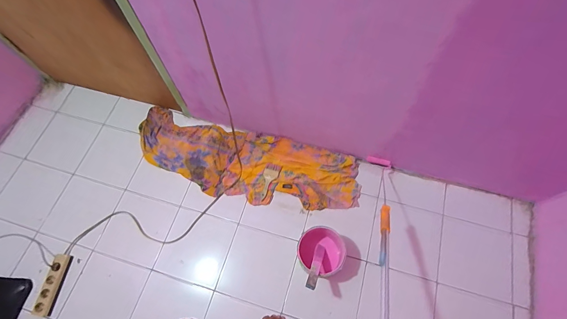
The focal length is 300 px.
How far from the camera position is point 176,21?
3.081 feet

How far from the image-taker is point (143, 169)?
1.494 metres

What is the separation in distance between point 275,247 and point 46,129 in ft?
4.524

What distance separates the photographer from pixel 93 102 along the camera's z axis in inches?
65.48

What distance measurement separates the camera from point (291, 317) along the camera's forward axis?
1209 millimetres

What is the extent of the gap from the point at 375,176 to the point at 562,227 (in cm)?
72.1

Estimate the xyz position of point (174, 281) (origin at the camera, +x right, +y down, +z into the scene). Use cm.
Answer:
(-46.5, 51.9, 128.5)

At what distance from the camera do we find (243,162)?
1472 mm

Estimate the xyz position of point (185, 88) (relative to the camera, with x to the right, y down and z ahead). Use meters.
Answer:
(-0.446, -0.321, 1.366)

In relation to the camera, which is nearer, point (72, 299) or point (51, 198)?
point (72, 299)

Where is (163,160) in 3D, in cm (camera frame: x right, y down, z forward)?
(-60.1, 0.7, 150.2)

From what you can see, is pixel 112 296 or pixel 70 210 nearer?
pixel 112 296

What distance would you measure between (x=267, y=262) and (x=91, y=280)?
757 millimetres

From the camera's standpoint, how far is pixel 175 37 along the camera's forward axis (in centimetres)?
102.0

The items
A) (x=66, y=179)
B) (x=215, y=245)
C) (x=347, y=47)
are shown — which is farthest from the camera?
(x=66, y=179)

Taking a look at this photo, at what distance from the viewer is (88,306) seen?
125.6 centimetres

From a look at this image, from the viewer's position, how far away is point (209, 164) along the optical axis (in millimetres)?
1478

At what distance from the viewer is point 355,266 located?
1282 mm

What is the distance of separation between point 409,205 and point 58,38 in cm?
178.6

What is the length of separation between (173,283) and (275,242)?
0.468 meters

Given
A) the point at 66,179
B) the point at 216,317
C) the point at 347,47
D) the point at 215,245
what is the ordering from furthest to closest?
the point at 66,179 > the point at 215,245 > the point at 216,317 > the point at 347,47

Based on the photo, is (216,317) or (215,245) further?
(215,245)

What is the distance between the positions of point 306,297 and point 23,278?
4.016ft
